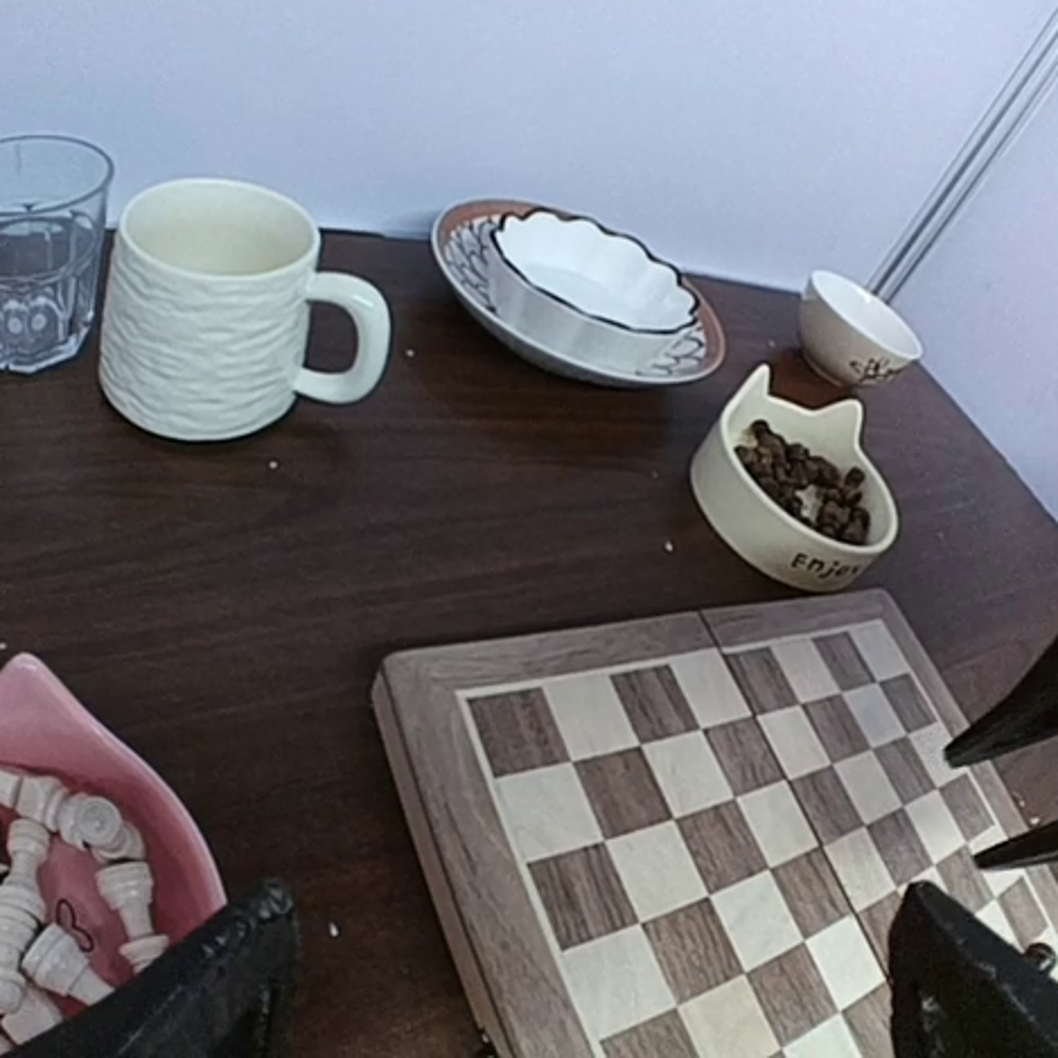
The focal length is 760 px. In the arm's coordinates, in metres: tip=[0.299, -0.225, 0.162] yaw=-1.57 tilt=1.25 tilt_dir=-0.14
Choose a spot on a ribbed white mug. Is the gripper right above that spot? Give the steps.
Ribbed white mug: pixel (186, 346)
Where the gripper would land: (396, 1045)
Error right in the picture ≈ -0.140 m
Error up in the picture ≈ 0.216 m
Picture right, in the arm's axes = (cos(yaw), sin(yaw)) = (cos(-1.57), sin(-1.57)) = (0.001, -1.000)
Picture up, in the arm's axes = (-sin(yaw), cos(yaw)) = (1.000, 0.001)
Move = error right * picture right + error up * picture up = -0.140 * (0.001, -1.000) + 0.216 * (1.000, 0.001) = (0.216, 0.140) m
New position = tip + move = (0.299, -0.225) + (0.216, 0.140) = (0.515, -0.085) m
Distance to move = sqrt(0.216^2 + 0.140^2) = 0.257 m
Lined up (within 0.02 m)? 0.257 >= 0.02, so no
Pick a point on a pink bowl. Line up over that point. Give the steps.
Pink bowl: pixel (30, 725)
Where the gripper would land: (396, 1045)
Error right in the picture ≈ -0.125 m
Error up in the picture ≈ 0.054 m
Picture right, in the arm's axes = (cos(yaw), sin(yaw)) = (cos(-1.57), sin(-1.57)) = (0.001, -1.000)
Picture up, in the arm's axes = (-sin(yaw), cos(yaw)) = (1.000, 0.001)
Move = error right * picture right + error up * picture up = -0.125 * (0.001, -1.000) + 0.054 * (1.000, 0.001) = (0.054, 0.125) m
New position = tip + move = (0.299, -0.225) + (0.054, 0.125) = (0.353, -0.100) m
Distance to move = sqrt(0.054^2 + 0.125^2) = 0.136 m
Lined up to begin with (within 0.02 m)? 0.136 >= 0.02, so no
